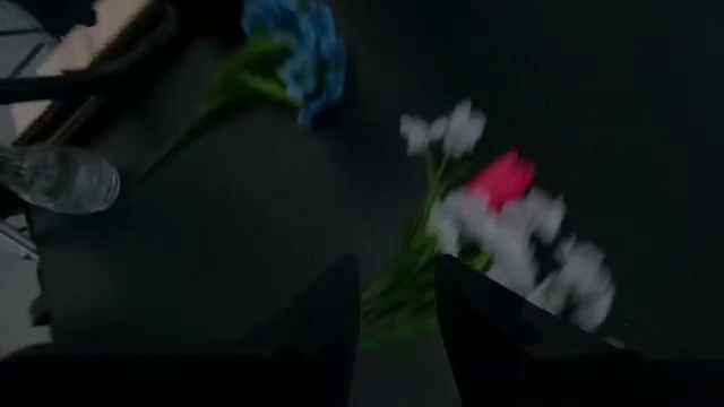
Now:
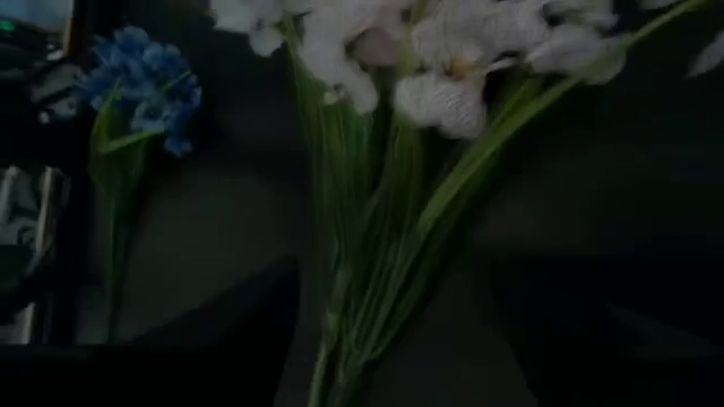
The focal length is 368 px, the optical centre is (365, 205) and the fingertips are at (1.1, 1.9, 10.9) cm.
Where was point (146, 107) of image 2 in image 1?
[298, 70]
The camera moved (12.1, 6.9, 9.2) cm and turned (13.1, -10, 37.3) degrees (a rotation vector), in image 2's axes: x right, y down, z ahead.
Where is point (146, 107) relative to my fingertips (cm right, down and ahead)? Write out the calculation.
Match in image 1: (298, 70)
Lens distortion: small
Corrected for the turn = (298, 70) rotated by (-13.1, 10, -37.3) degrees = (323, 200)
Disparity in x = 323 - 146 = 177 px
Pixels from centre = 323 - 365 = -42 px
Depth = (focal length * move right - pixels from centre * move ahead) / disparity = (368 * 12.1 - (-42) * 9.2) / 177 = (4452.8 - (-386.4)) / 177 = 4839.2 / 177 = 27.3 cm
Right of the camera: about -16.4 cm
Down from the camera: about -7.3 cm
Offset = (right, down, depth) - fingertips = (-16.4, -7.3, 27.3) - (1.1, 1.9, 10.9) = (-17.5, -9.2, 16.4) cm
Between the fingers? no
